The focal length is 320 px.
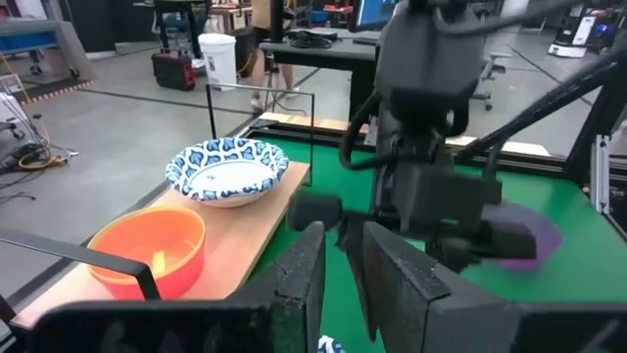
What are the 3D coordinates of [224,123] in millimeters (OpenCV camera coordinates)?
(-865, -538, 3004)

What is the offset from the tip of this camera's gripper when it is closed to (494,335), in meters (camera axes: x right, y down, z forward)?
(0.012, 0.000, -0.071)

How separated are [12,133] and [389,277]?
12.435 feet

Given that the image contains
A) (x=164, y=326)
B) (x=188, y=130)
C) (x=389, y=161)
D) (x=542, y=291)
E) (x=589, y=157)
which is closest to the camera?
(x=164, y=326)

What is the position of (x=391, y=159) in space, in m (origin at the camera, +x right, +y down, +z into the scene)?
(0.056, -0.015, 0.235)

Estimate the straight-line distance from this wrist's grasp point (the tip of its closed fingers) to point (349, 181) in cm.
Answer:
51.9

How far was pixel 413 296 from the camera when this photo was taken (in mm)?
62

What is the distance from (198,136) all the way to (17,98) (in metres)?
2.109

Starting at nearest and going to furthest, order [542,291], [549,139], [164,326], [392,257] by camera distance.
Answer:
[164,326]
[392,257]
[542,291]
[549,139]

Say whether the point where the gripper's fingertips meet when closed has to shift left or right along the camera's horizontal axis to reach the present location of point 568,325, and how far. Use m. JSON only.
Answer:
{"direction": "right", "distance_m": 0.018}

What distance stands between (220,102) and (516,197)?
3321 mm

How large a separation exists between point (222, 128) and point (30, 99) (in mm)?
2253

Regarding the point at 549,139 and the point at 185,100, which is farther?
the point at 185,100

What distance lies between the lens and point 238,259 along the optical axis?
1.274 ft

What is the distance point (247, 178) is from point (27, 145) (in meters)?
3.049

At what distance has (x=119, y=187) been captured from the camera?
2.097 metres

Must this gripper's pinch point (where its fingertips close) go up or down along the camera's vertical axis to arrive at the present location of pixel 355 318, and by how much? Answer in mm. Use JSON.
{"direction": "down", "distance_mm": 143}

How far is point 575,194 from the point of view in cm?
60.5

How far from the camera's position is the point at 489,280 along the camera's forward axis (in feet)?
1.379

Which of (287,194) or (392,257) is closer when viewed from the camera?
(392,257)

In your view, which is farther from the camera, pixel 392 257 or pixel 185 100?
pixel 185 100

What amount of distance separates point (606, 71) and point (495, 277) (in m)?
0.434

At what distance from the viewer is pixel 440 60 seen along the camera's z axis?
18.3 centimetres

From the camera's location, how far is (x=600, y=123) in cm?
59.0

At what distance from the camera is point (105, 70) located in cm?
445.5

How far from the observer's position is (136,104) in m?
3.375

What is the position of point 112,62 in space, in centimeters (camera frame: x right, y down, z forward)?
(-311.9, -179.7, 480.4)
